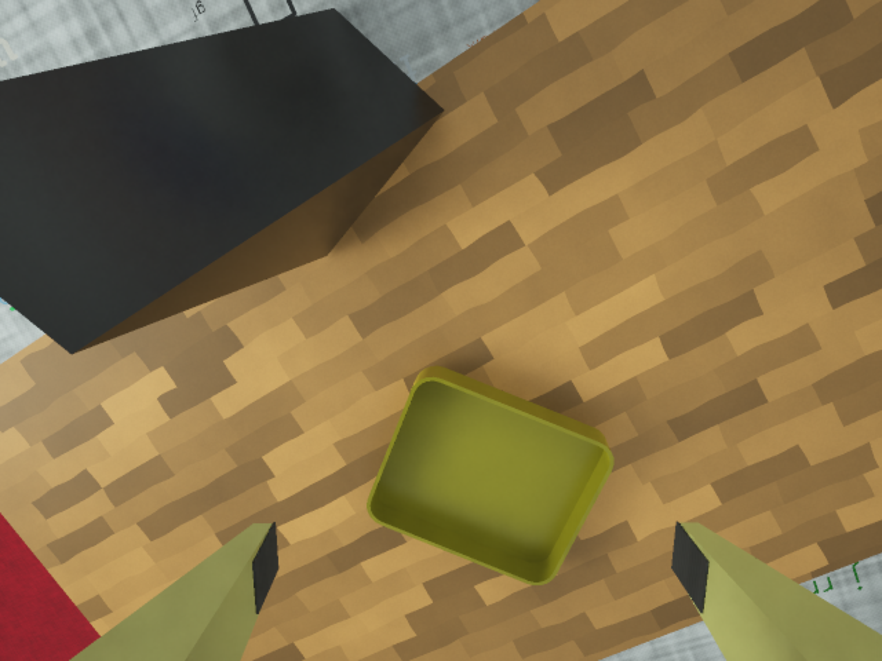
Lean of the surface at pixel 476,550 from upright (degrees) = 1
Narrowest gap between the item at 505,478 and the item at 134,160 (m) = 0.06
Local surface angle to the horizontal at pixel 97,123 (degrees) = 62
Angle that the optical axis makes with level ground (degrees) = 75
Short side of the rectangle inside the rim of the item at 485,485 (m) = 0.07
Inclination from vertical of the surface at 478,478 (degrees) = 90
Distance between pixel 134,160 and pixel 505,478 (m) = 0.18
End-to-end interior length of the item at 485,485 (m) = 0.08
